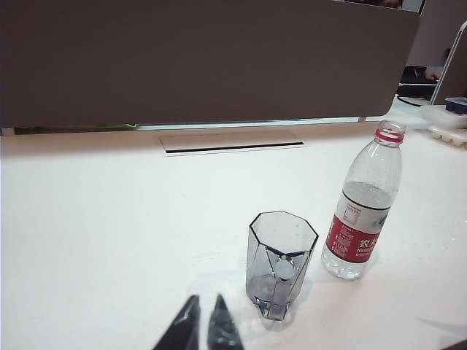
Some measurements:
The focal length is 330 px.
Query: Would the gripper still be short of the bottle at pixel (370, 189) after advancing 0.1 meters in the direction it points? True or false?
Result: true
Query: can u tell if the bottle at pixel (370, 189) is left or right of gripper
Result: right
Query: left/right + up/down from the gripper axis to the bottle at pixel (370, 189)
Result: 0.169 meters right; 0.136 meters down
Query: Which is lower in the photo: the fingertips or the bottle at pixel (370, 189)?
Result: the fingertips
